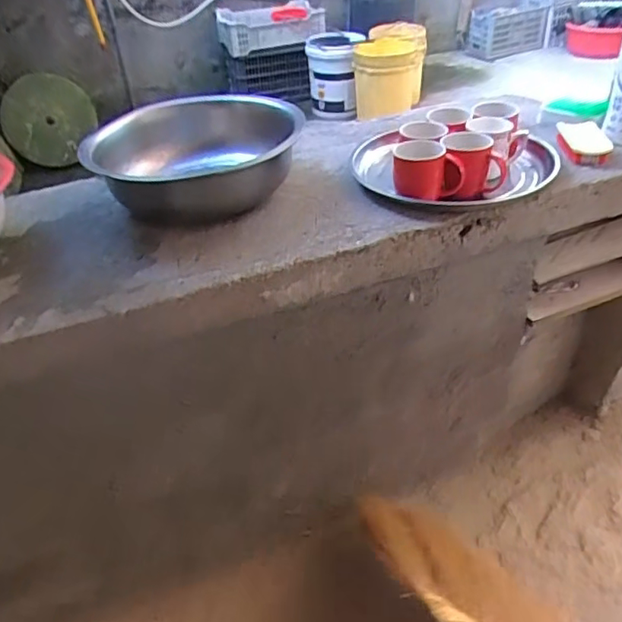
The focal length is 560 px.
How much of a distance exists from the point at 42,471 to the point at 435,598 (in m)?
0.621

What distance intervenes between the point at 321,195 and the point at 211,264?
257mm

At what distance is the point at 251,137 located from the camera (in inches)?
38.77

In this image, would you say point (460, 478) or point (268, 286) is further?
point (460, 478)

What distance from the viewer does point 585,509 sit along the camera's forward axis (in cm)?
120.6

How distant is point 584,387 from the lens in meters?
1.357

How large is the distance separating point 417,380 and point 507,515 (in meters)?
0.432

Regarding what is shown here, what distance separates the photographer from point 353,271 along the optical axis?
82.8 cm

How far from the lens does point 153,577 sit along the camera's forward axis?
109.3 cm

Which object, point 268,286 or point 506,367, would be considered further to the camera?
point 506,367

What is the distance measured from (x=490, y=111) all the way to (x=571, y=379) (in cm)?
73.8

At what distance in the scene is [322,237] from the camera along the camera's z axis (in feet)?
2.748

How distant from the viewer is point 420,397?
108.7 cm

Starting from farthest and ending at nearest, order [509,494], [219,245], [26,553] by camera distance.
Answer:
1. [509,494]
2. [26,553]
3. [219,245]

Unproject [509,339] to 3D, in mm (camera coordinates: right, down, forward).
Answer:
(386, 56, 1093)

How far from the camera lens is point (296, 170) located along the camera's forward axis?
1000mm

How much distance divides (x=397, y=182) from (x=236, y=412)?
46.0 cm

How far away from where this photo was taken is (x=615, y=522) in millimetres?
1187

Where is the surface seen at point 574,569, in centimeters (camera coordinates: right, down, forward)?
(52.9, 51.8, 112.5)

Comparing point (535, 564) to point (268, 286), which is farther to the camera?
point (535, 564)

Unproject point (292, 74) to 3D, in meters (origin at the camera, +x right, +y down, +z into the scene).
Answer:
(-0.091, -1.150, 2.731)

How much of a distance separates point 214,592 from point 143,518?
24.3 cm

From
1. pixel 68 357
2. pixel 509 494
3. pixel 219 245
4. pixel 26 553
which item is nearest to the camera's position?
pixel 68 357
